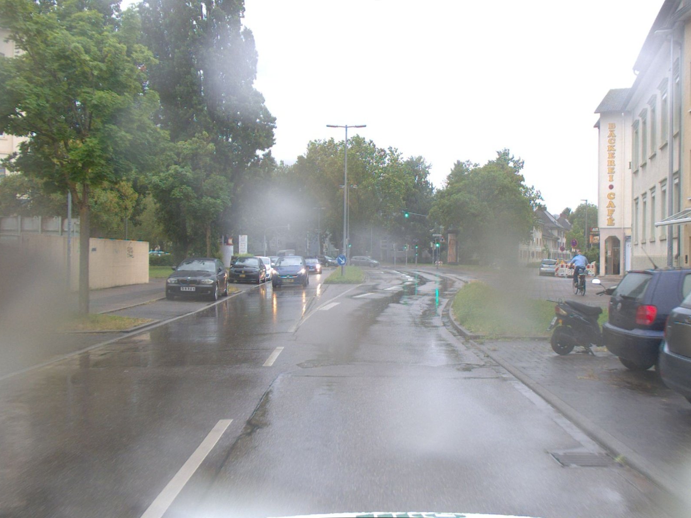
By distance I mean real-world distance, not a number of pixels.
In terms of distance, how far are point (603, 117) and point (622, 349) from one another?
161 feet

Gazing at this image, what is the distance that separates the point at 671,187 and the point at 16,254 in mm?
21902

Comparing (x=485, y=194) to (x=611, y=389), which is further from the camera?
(x=485, y=194)

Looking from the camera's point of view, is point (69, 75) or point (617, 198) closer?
point (69, 75)

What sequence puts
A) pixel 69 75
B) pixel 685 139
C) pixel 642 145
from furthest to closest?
1. pixel 642 145
2. pixel 685 139
3. pixel 69 75

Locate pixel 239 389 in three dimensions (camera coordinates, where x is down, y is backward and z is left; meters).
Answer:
(1.46, -8.25, 1.25)

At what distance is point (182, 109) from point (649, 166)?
3909cm

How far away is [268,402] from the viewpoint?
24.4 ft

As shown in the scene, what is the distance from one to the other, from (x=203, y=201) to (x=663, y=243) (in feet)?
60.1

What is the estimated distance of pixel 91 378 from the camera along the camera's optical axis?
1538cm

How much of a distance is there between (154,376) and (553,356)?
590cm

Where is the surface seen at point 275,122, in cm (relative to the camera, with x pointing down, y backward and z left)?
(-1111, -5972, 596)

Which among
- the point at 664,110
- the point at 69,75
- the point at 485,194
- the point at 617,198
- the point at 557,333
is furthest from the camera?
the point at 485,194

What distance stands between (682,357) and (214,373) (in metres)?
5.67

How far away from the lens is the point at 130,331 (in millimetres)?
14327

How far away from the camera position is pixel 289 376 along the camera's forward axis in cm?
911

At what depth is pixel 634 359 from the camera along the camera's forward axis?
8.72m

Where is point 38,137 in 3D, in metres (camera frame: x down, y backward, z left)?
(-2.70, -16.63, 7.18)

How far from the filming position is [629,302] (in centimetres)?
882

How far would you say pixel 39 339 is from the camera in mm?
12903

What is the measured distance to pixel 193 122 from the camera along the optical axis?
56813 mm

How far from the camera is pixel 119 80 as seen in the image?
1665 centimetres

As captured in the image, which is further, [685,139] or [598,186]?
[598,186]
